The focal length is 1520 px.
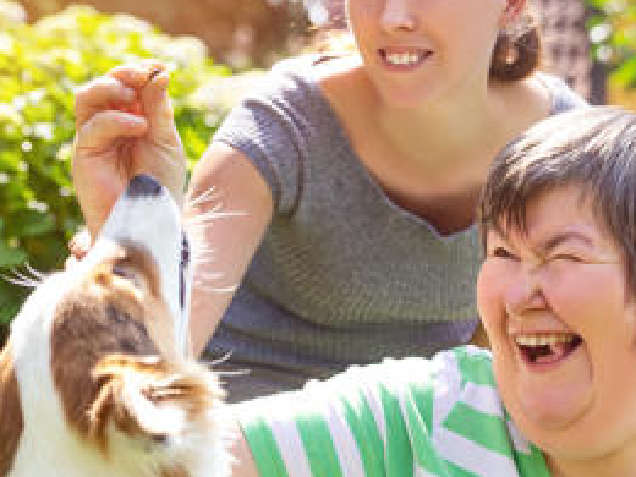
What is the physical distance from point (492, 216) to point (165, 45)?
2.69 metres

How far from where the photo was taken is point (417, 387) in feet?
7.43

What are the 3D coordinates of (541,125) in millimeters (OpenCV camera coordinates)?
(316, -159, 2141)

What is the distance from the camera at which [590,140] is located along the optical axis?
6.74 feet

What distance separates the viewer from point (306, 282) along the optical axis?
9.86ft

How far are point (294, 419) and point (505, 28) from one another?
3.87ft

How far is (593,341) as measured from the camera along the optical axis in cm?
202

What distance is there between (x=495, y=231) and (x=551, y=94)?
1082 millimetres

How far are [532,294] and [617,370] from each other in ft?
0.53

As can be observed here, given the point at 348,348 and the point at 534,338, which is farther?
the point at 348,348

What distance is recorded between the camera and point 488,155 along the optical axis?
303 centimetres

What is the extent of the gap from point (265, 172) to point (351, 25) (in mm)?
352

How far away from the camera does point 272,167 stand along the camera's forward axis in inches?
110

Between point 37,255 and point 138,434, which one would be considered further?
point 37,255

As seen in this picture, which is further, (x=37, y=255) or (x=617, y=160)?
(x=37, y=255)

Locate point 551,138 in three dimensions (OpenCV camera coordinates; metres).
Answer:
(0.32, -0.14, 2.08)

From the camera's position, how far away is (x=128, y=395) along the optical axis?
6.22 feet

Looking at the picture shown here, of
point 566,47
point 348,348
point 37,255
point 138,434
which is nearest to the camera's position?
point 138,434

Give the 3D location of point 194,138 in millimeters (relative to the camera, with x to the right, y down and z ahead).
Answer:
(-324, -264, 4066)

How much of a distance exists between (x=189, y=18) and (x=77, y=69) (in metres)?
13.8

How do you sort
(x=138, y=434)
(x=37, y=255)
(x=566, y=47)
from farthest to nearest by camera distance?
(x=566, y=47) → (x=37, y=255) → (x=138, y=434)

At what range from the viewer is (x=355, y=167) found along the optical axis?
115 inches

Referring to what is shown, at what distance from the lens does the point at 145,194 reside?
231 cm
